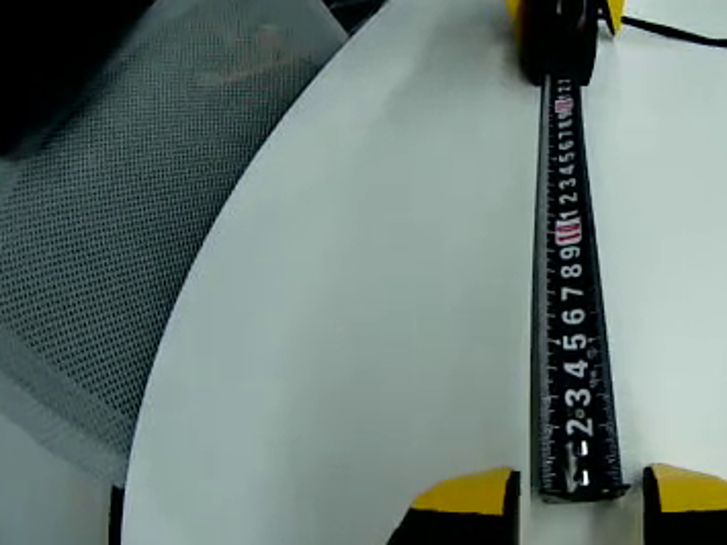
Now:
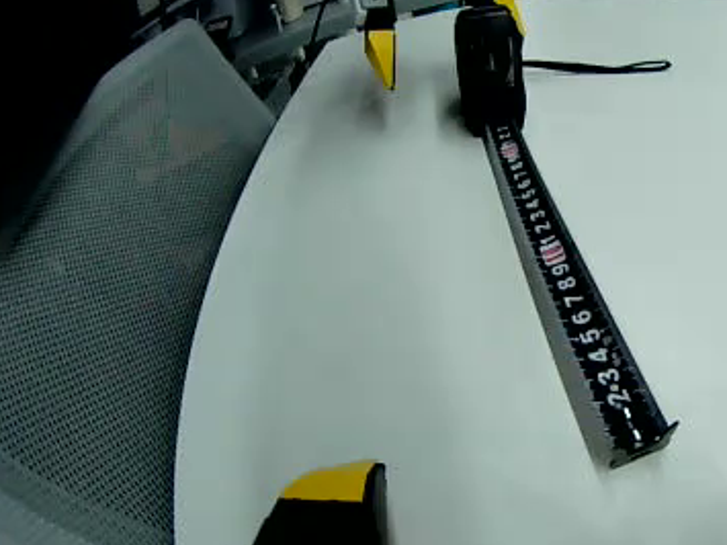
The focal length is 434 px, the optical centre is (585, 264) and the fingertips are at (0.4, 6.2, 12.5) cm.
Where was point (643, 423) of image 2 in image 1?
[597, 467]
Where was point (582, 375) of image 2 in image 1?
[547, 389]
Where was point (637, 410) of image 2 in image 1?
[595, 450]
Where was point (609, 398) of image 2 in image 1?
[569, 424]
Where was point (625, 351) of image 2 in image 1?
[606, 373]
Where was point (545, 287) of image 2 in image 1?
[545, 271]
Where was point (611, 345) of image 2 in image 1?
[594, 360]
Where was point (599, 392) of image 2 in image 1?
[559, 414]
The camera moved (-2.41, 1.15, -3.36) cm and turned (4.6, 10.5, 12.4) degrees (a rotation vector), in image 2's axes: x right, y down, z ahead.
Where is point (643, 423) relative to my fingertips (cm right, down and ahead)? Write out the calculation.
Same point in image 1: (597, 467)
Lens distortion: noticeable, but triangulation still works here
Without the rotation = (597, 467) rotated by (-4.6, -10.5, -12.4) degrees = (566, 513)
Shift in y = 513 - 423 = 90 px
Pixels from centre = 513 - 264 = 249 px
Depth = (focal length · move down - pixels from centre · move ahead) / shift = (434 · 1.15 - 249 · (-3.36)) / 90 = (499.1 - (-836.64)) / 90 = 1335.74 / 90 = 14.8 cm
Right of the camera ≈ 2.1 cm
Down from the camera ≈ 5.7 cm
From the fingertips = (right, down, depth) - fingertips = (2.1, 5.7, 14.8) - (0.4, 6.2, 12.5) = (1.7, -0.5, 2.3) cm
Between the fingers? no
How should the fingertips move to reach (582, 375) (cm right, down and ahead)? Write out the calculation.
Same point in image 1: (547, 389)
Lens distortion: small
Without the rotation = (547, 389) rotated by (-4.6, -10.5, -12.4) degrees = (497, 446)
Shift in x = 497 - 582 = -85 px
Pixels from centre = 497 - 585 = -88 px
Depth = (focal length · move right - pixels from centre · move ahead) / shift = (434 · (-2.41) - (-88) · (-3.36)) / (-85) = (-1045.94 - 295.68) / (-85) = -1341.62 / (-85) = 15.8 cm
Right of the camera = (x - centre x) · depth / focal length = (582 - 585) · 15.8 / 434 = -0.1 cm
Down from the camera = (y - centre y) · depth / focal length = (375 - 264) · 15.8 / 434 = 4.0 cm
From the fingertips = (right, down, depth) - fingertips = (-0.1, 4.0, 15.8) - (0.4, 6.2, 12.5) = (-0.5, -2.2, 3.3) cm
Between the fingers? no
